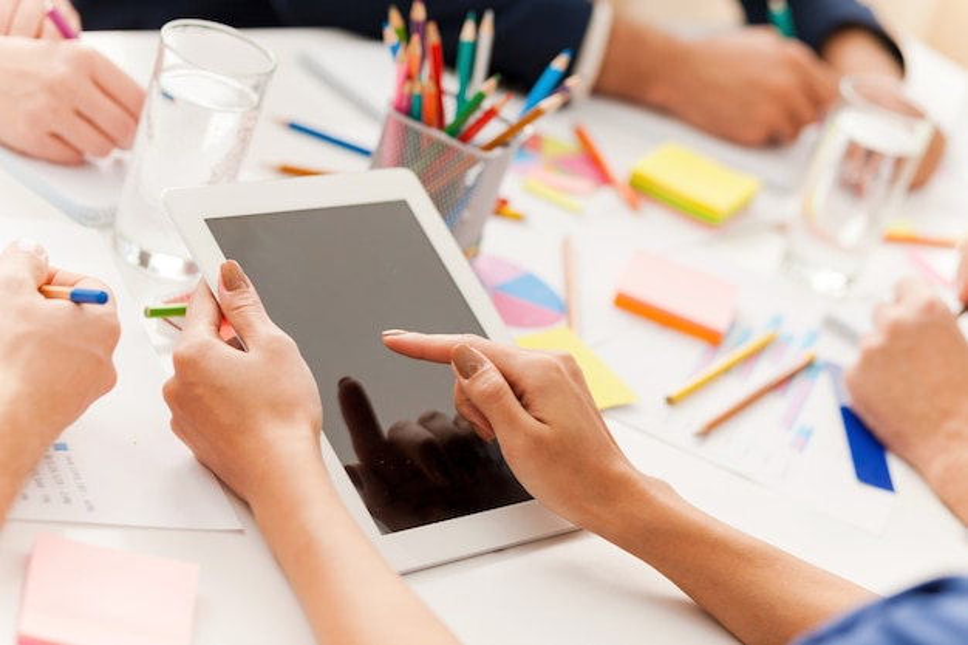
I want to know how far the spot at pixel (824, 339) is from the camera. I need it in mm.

1201

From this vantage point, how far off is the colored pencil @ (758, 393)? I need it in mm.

1109

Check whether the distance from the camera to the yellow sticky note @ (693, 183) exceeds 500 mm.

Yep

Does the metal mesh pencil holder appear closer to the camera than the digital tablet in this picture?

Nope

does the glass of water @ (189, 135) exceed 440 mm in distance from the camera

Yep

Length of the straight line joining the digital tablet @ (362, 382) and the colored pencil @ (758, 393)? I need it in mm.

278

